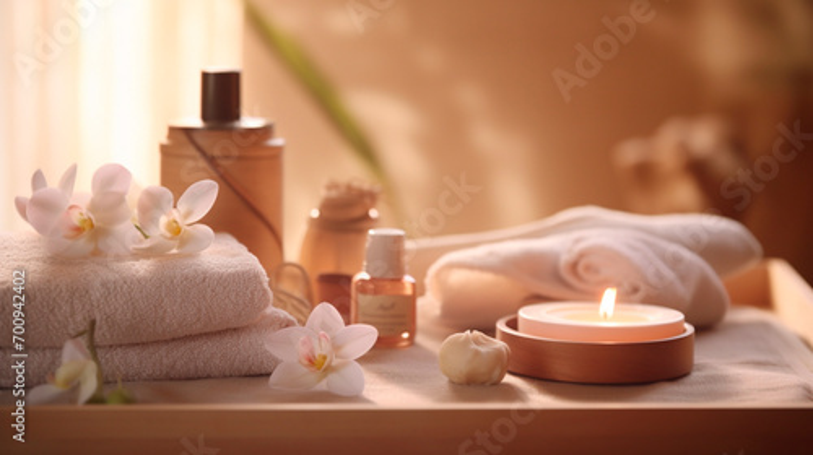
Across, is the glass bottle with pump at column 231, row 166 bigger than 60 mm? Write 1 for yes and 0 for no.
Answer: 1
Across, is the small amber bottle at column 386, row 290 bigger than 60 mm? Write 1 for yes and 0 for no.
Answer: 0
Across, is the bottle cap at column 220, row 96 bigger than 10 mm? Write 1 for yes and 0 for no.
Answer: 1
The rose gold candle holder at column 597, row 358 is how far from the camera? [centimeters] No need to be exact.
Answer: It's about 84 cm away.
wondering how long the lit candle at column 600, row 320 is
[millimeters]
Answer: About 92 mm.
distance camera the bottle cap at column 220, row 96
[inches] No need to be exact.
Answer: 38 in.
